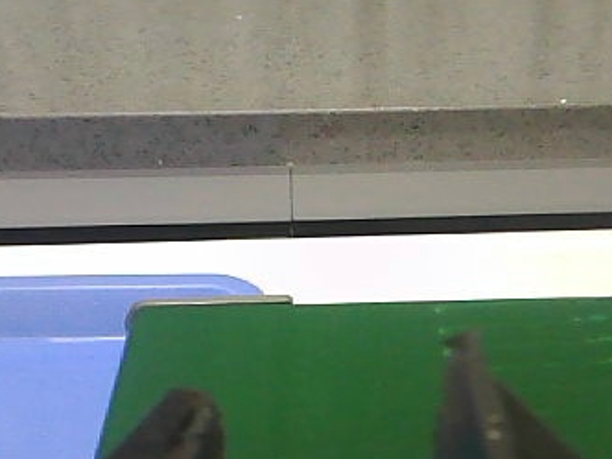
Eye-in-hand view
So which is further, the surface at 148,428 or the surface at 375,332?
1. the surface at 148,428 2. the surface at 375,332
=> 2.
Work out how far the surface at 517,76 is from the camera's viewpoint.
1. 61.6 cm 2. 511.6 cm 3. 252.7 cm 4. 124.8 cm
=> 1.
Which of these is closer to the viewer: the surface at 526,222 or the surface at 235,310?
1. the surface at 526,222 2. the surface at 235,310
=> 2.
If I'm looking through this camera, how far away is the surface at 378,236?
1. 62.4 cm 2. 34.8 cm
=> 1.
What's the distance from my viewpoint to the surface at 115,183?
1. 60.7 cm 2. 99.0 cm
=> 1.
